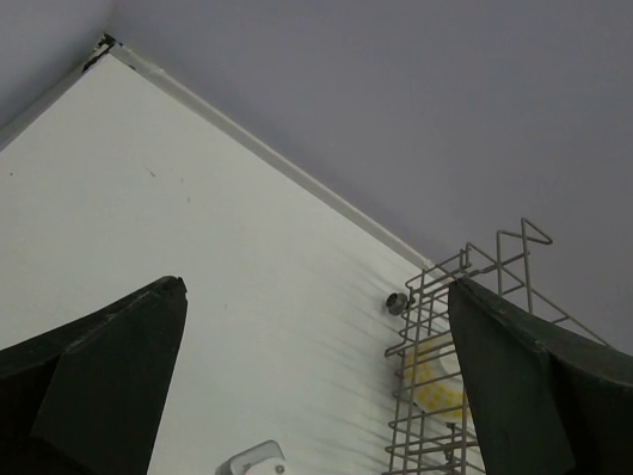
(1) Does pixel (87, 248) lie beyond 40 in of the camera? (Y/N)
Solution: N.
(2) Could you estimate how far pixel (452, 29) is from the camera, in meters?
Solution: Approx. 0.531 m.
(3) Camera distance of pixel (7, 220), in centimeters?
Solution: Approx. 45.9 cm.
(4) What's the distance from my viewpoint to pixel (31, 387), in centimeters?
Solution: Approx. 7.7 cm.
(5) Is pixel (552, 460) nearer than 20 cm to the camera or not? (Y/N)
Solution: Y.
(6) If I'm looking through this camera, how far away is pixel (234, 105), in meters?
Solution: Approx. 0.682 m.
